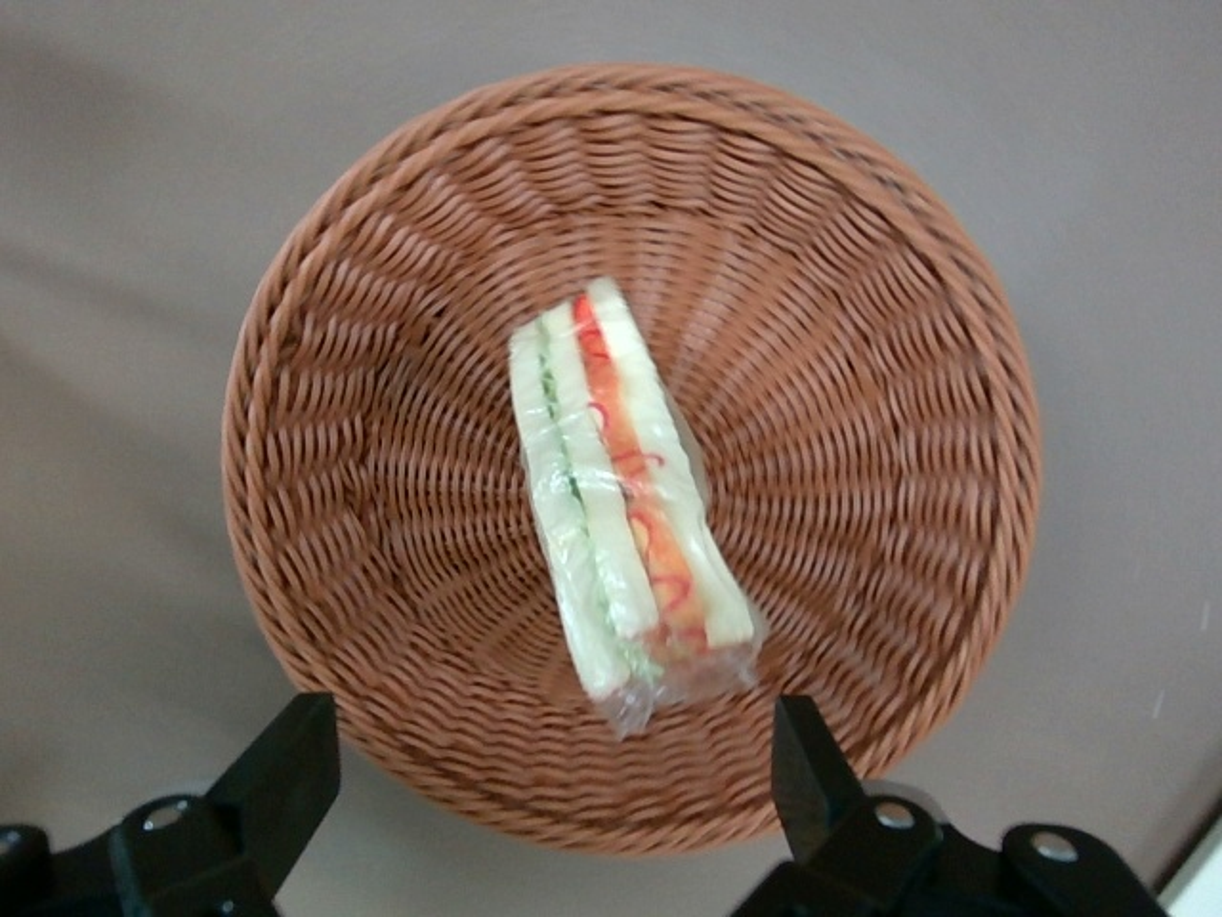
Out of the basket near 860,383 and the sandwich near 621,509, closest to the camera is the sandwich.
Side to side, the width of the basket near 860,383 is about 28.9 centimeters.
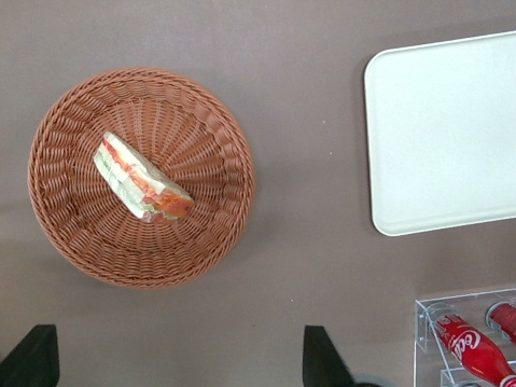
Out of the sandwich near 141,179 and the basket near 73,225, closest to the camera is the sandwich.
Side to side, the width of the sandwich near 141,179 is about 5.7 centimeters.
